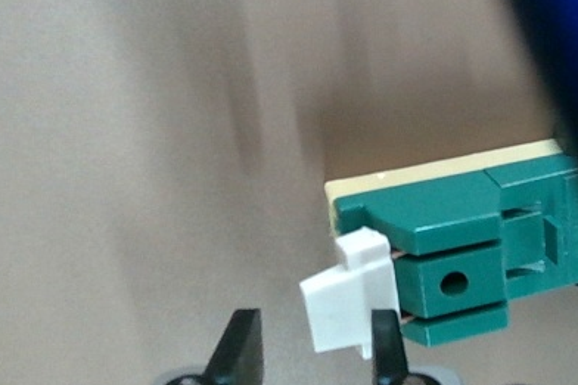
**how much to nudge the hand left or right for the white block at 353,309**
Right by 1.1 cm

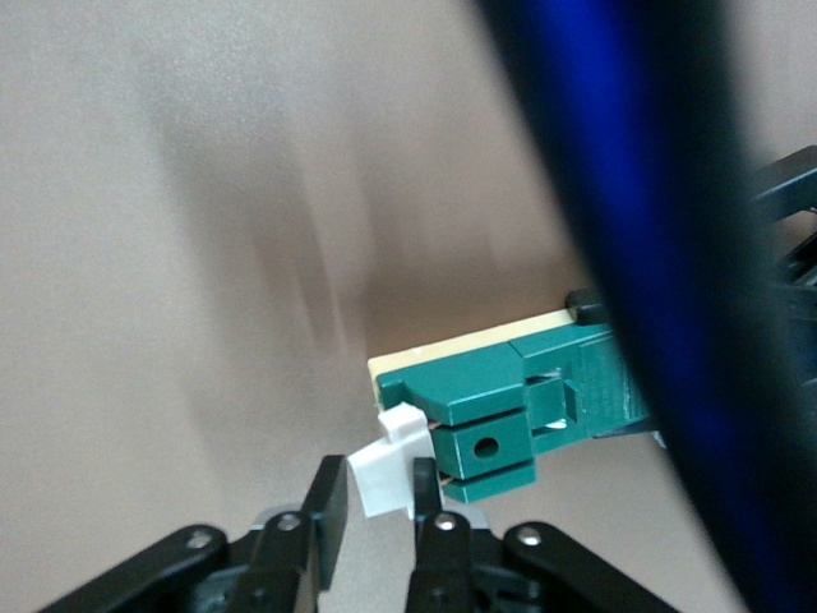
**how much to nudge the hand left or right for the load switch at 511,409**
Right by 4.3 cm

